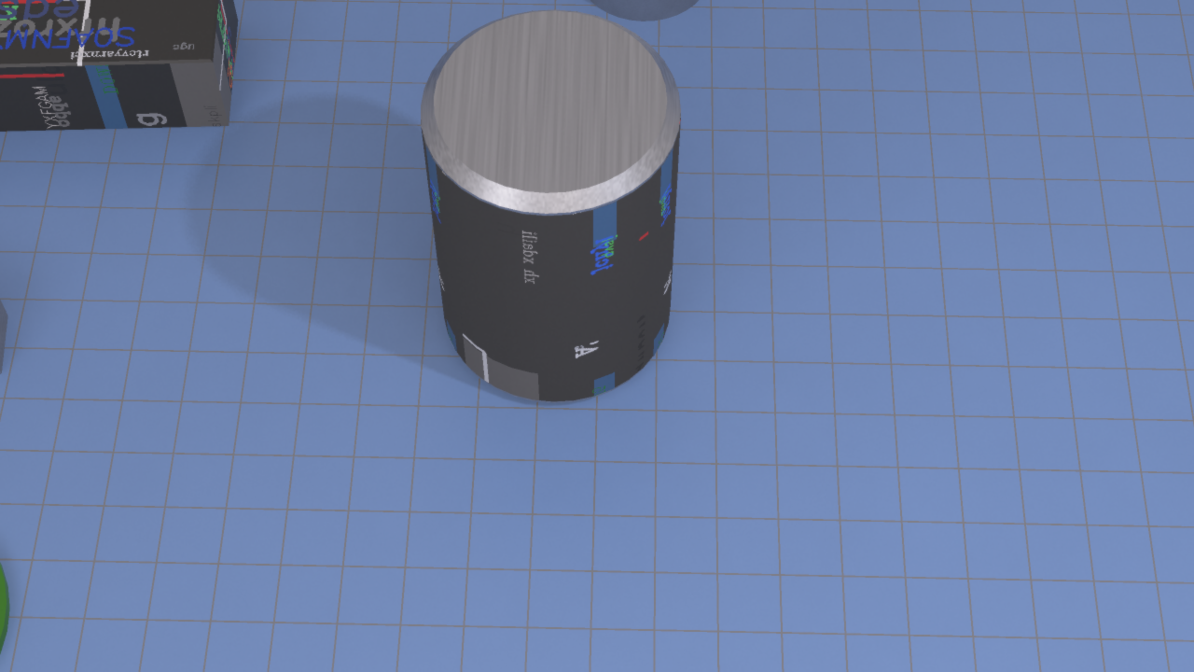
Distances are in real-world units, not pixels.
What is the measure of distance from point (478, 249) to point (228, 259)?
0.427 ft

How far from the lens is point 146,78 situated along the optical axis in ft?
2.209

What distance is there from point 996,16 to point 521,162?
25.0 cm

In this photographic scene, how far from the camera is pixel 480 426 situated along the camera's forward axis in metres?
0.632

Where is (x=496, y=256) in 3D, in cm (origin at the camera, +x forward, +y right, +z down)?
(56.9, -2.9, -2.3)

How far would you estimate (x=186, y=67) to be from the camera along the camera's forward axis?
2.195ft

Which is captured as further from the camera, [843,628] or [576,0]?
[576,0]

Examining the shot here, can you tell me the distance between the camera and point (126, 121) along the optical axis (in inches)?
27.25

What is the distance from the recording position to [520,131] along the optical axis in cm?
55.6

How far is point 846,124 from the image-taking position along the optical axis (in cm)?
69.7

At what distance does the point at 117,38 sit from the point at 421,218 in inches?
4.68

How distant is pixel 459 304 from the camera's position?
609 millimetres

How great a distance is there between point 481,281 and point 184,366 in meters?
0.119

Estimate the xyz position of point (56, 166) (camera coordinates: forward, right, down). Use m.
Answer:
(0.688, -0.187, -0.058)

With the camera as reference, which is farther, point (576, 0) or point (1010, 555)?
point (576, 0)

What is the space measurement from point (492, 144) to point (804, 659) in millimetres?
178

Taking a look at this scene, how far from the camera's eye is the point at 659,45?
717 millimetres

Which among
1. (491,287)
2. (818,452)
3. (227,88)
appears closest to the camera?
(491,287)

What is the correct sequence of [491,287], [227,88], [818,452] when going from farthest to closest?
[227,88] > [818,452] > [491,287]

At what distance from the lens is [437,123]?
557 mm

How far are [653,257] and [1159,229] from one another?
19.3 centimetres

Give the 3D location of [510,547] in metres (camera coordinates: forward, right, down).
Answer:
(0.609, -0.026, 0.065)
